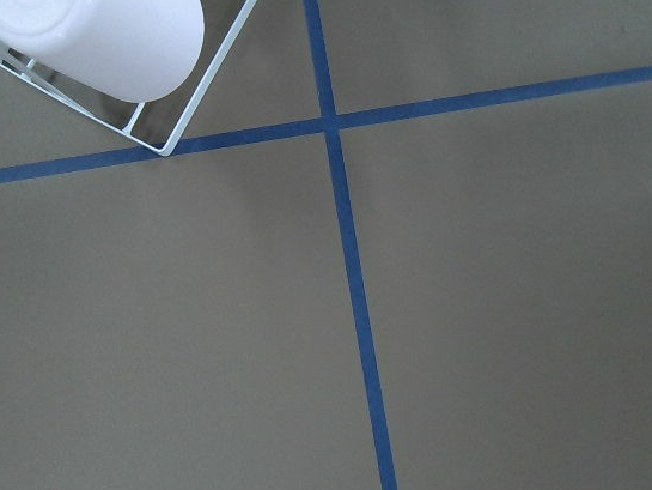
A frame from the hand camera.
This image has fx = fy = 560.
the surface at [475, 406] depth value (m) ... 0.368
the surface at [474, 96] distance from viewpoint (m) ... 0.379
the surface at [482, 74] distance from viewpoint (m) ... 0.379
camera-to-surface at [101, 455] distance (m) ... 0.362
sensor-to-surface at [577, 291] distance (m) ... 0.373
lens-to-surface at [329, 346] distance (m) ... 0.368
the surface at [55, 342] depth (m) ... 0.365
